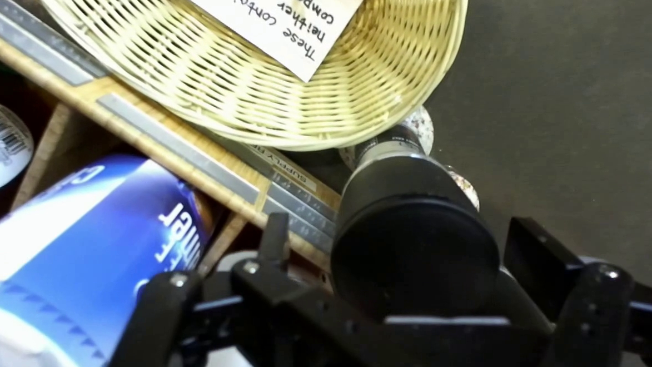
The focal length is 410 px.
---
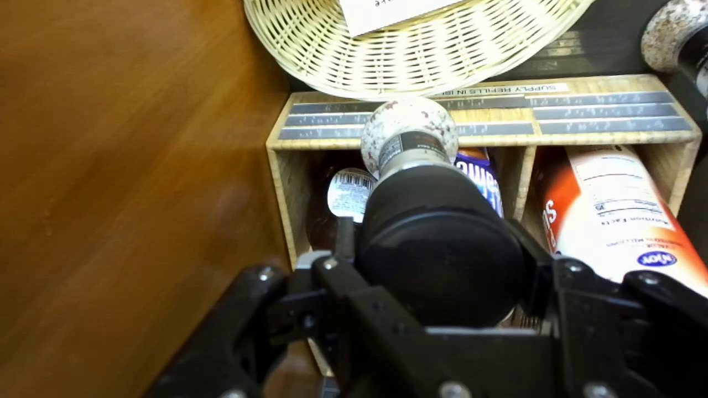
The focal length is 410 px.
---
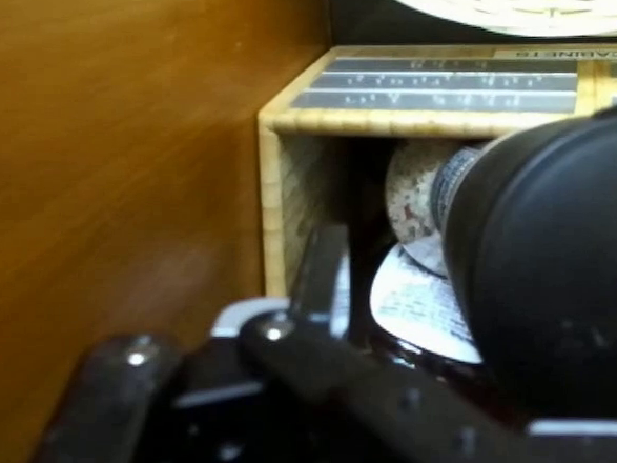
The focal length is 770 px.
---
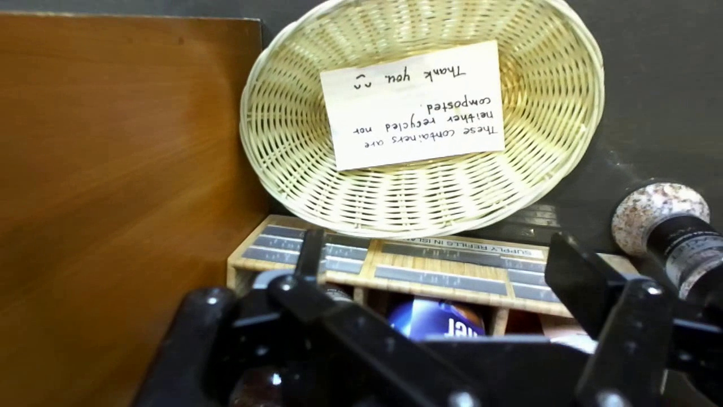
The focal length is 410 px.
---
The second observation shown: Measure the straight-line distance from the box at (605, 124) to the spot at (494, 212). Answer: 183 millimetres
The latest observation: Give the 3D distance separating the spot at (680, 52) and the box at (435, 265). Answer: 214 millimetres
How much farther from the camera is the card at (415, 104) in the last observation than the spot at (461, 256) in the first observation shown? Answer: 168 millimetres
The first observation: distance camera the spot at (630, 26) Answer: 235 millimetres
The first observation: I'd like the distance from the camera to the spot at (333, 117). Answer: 227 millimetres
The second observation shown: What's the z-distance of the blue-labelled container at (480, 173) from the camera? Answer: 283 millimetres
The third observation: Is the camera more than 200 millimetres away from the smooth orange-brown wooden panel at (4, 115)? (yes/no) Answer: No
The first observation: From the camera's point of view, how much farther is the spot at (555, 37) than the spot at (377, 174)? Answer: 85 millimetres
